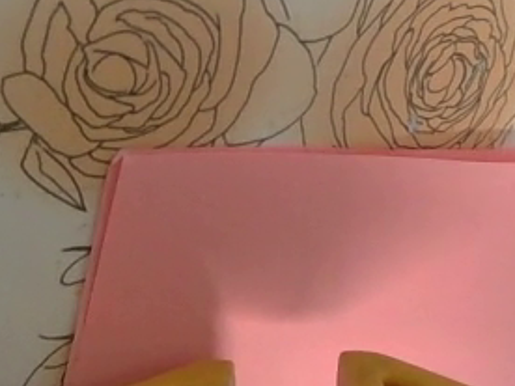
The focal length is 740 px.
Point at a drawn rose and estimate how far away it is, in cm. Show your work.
Pixel: (157, 47)
Endpoints: (6, 98), (267, 12)
Size in the image = √((267 − 6)² + (98 − 12)²) = 275 px
True size ≈ 2.8 cm
Depth = focal length × true size ÷ size in the image = 740 × 2.8 ÷ 275 = 7.5 cm
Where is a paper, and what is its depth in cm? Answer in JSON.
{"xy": [273, 261], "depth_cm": 9.2}
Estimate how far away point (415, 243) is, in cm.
10.6
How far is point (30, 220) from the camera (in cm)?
7.3
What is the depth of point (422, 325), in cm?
11.6
